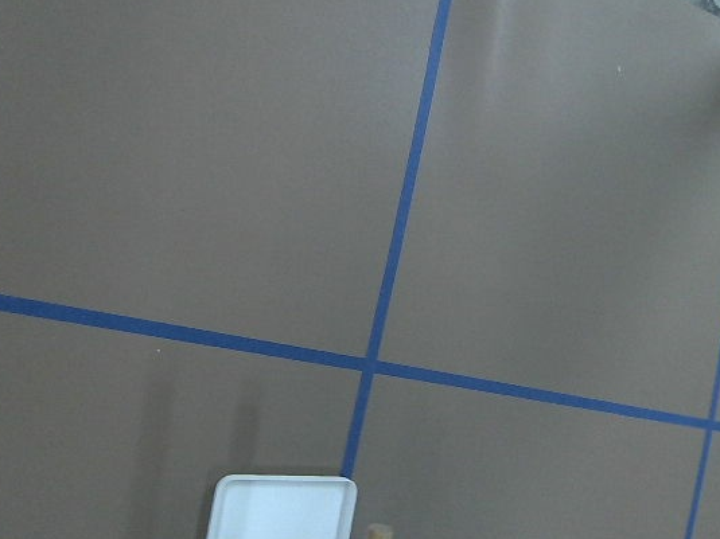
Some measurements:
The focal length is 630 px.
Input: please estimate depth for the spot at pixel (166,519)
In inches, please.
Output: 16.5 inches
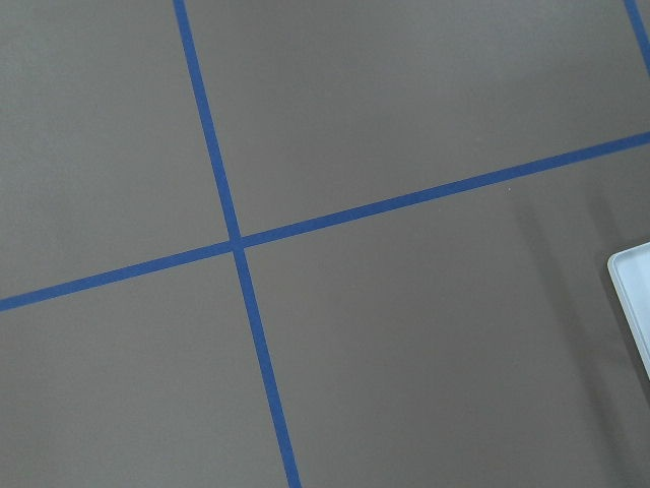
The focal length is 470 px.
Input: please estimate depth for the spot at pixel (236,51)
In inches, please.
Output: 16.9 inches
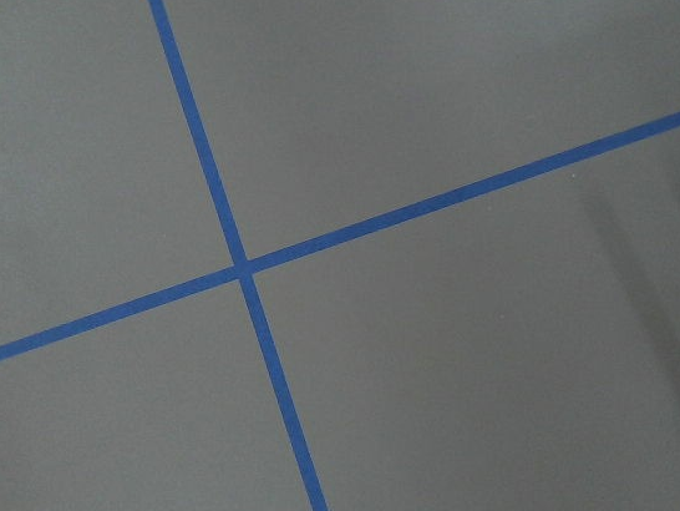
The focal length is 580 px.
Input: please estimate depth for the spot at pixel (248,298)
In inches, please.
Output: 16.2 inches
